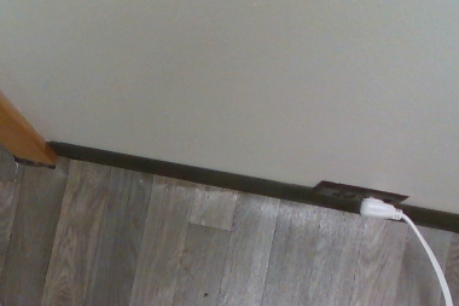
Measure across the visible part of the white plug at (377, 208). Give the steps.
Physical span: about 5.8 cm
Endpoints: (361, 206), (401, 211)
Apparent span = sqrt((401 - 361)^2 + (211 - 206)^2) = 40 px
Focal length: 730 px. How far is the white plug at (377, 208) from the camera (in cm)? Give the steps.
Distance = focal length * physical span / apparent span = 730 * 5.8 / 40 = 105.8 cm
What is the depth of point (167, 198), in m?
1.14
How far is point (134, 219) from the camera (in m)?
1.14
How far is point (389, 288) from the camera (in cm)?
112.0
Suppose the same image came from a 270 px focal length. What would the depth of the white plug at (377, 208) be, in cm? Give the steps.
Distance = focal length * physical span / apparent span = 270 * 5.8 / 40 = 39.1 cm
